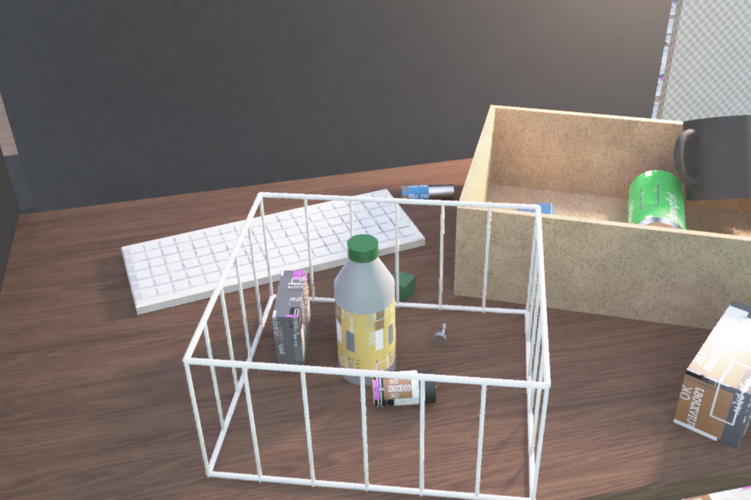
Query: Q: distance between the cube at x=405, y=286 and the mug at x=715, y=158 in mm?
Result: approximately 397 mm
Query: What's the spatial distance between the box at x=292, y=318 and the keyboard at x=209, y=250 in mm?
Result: approximately 239 mm
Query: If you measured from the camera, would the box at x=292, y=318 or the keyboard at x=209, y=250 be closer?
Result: the box
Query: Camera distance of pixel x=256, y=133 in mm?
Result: approximately 1363 mm
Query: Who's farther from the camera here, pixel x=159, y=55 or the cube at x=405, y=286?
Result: pixel x=159, y=55
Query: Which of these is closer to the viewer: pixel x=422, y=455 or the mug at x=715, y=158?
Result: pixel x=422, y=455
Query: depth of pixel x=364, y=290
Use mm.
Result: approximately 819 mm
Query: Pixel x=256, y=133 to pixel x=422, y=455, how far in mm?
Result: approximately 757 mm
